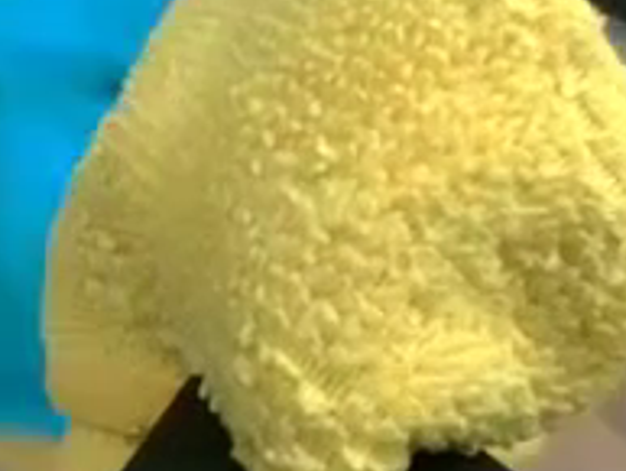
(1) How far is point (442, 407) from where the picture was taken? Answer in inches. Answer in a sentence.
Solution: The distance between the lens and point (442, 407) is 3.2 inches.
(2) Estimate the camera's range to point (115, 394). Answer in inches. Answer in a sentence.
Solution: Point (115, 394) appears at a camera distance of 4.0 inches.
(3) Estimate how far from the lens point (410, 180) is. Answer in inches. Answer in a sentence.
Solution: From the viewpoint of this photo, point (410, 180) is 3.4 inches away.
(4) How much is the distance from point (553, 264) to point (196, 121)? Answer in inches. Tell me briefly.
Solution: Straight-line distance, point (553, 264) to point (196, 121): 1.3 inches.
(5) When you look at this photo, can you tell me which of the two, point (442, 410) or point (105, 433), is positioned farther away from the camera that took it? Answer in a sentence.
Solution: Between point (442, 410) and point (105, 433), the greater distance from the camera belongs to point (105, 433).
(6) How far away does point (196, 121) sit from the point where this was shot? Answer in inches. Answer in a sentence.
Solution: The picture puts point (196, 121) at a depth of 3.7 inches.
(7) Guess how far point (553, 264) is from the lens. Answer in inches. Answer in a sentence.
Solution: The camera depth at point (553, 264) is 3.4 inches.
